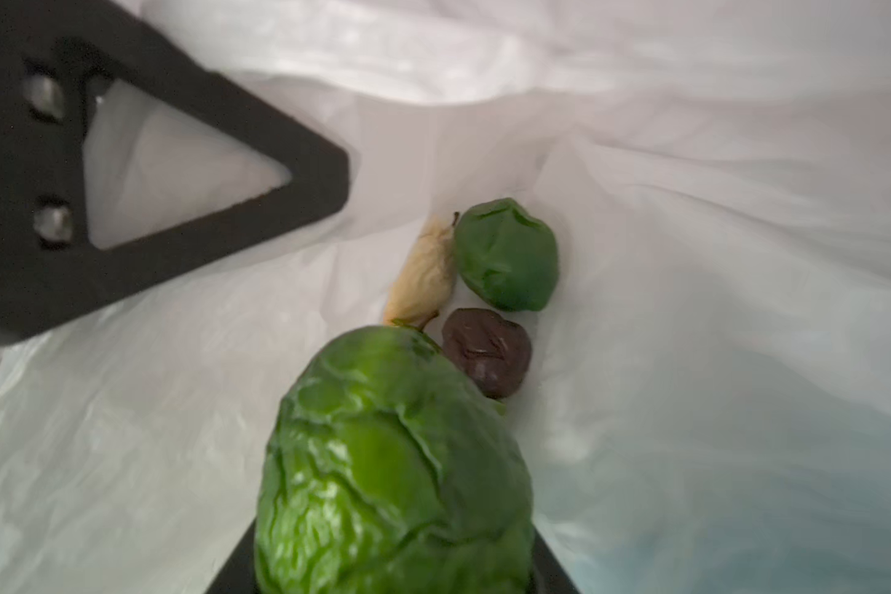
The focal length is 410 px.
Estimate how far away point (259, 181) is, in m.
0.094
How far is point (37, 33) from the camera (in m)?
0.063
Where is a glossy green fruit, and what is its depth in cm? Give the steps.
Location: (506, 246)
Edges: (504, 198), (508, 310)
Apparent size = √((508 - 504)² + (310 - 198)²) = 112 px
True size ≈ 7.1 cm
Depth = focal length × true size / apparent size = 410 × 7.1 / 112 = 26.0 cm
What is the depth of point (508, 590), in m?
0.070
